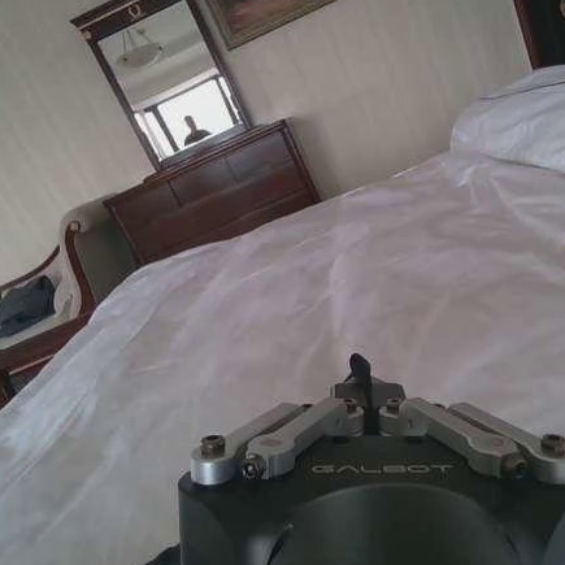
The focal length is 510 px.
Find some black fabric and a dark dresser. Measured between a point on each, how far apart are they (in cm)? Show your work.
Black fabric: pixel (26, 304), depth ≈ 299.7 cm
Dark dresser: pixel (251, 181), depth ≈ 292.7 cm
Difference across the image ≈ 152.8 cm
Depth difference = 299.7 − 292.7 = 7.0 cm
Total distance = √(difference across the image² + depth difference²) = √(152.8² + 7.0²) = 153.0 cm
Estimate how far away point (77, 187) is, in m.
3.356
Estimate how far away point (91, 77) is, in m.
3.155
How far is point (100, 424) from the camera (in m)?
0.638
